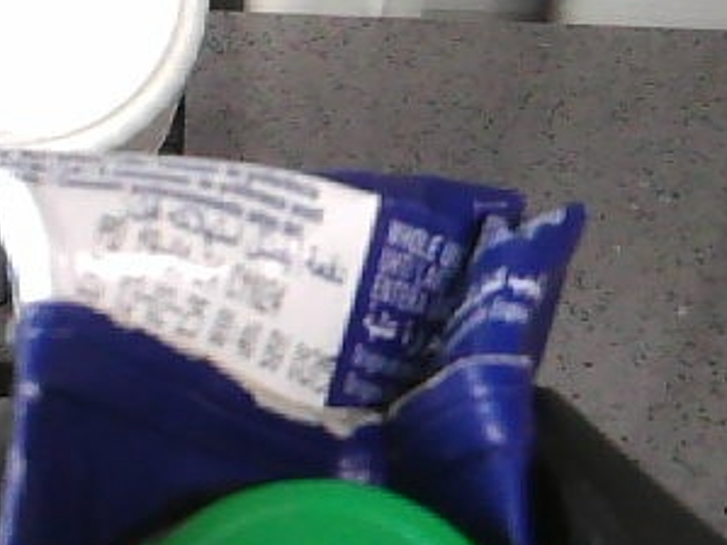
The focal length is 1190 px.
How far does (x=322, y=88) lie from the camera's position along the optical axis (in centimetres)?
45.8

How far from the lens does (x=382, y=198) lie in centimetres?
9.8

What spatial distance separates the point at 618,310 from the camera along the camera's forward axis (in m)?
0.389

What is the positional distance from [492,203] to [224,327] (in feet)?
0.085

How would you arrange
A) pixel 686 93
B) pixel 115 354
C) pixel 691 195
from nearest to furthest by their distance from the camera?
pixel 115 354
pixel 691 195
pixel 686 93

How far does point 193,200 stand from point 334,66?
38.1 cm

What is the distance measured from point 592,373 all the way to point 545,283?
275 mm

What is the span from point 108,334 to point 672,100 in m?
0.412

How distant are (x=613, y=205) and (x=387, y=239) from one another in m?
0.339

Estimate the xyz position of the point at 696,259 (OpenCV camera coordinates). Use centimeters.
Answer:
(11.2, -0.5, 40.9)

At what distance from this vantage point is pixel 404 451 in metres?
0.103

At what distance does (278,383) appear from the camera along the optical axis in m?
0.099

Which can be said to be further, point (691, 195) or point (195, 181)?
point (691, 195)

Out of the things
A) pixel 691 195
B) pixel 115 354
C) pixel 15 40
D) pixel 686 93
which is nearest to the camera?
pixel 115 354

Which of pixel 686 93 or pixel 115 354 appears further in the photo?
pixel 686 93

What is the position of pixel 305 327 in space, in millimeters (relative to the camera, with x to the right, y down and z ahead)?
(-5, 4, 98)

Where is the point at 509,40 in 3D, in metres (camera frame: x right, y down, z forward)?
(0.061, -0.097, 0.495)

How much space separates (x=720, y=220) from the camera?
0.424 meters

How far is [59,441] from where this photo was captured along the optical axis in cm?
9.0

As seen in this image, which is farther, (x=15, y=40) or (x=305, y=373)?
(x=15, y=40)

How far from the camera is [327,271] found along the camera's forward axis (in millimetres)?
98

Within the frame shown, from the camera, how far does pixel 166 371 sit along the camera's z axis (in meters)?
0.094

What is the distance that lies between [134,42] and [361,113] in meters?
0.231
